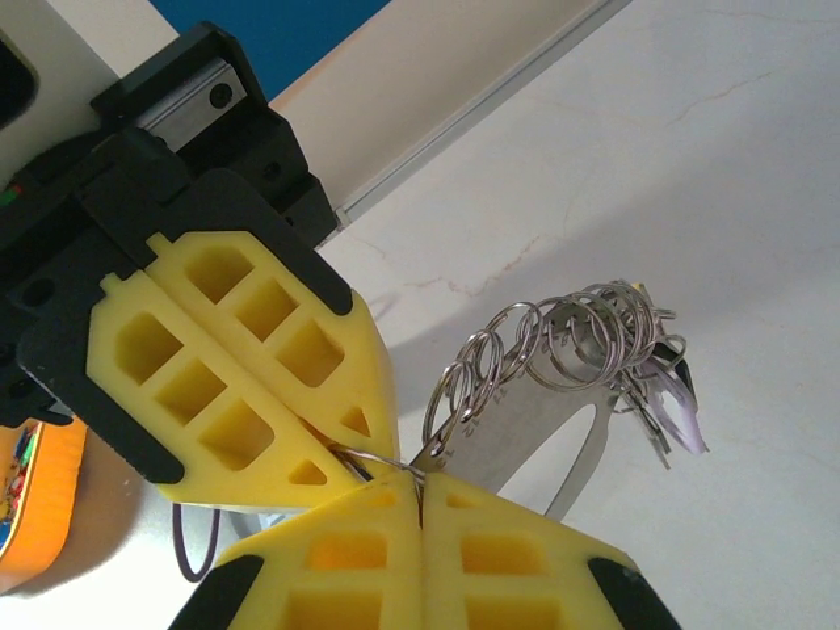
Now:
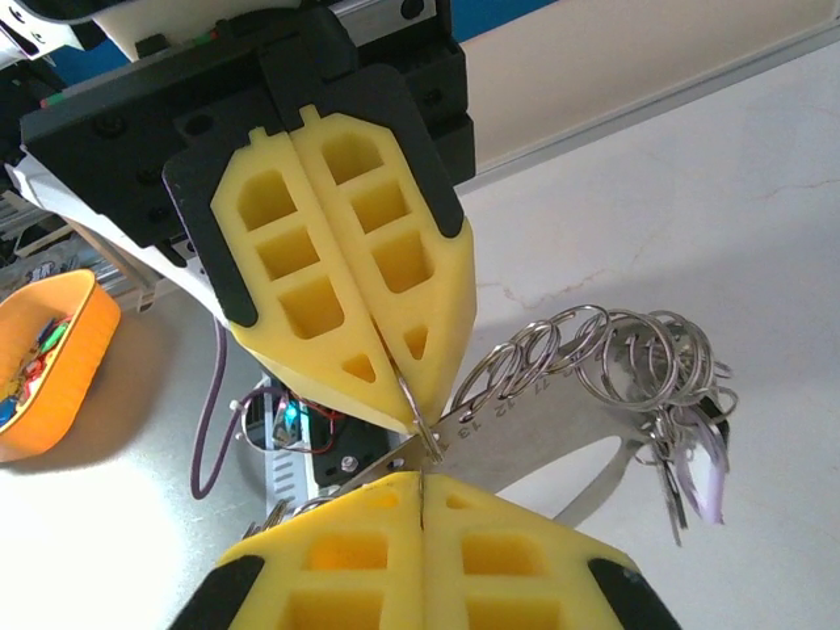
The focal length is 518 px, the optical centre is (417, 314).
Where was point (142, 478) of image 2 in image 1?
[147, 568]
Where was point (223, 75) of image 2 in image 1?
moved
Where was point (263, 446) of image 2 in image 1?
hidden
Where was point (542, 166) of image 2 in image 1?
[457, 143]
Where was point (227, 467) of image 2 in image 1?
[223, 537]
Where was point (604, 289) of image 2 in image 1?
[543, 257]
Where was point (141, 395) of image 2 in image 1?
[127, 484]
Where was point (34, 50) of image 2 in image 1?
out of view
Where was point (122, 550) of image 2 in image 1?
out of view
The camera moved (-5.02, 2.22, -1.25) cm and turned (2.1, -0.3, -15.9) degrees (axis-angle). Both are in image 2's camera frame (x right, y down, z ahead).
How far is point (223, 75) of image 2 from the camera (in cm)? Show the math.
In image 1: it moved, so can't triangulate
Estimated depth ≈ 10.7 cm
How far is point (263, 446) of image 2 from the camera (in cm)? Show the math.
In image 1: hidden, so can't triangulate
Estimated depth ≈ 49.0 cm
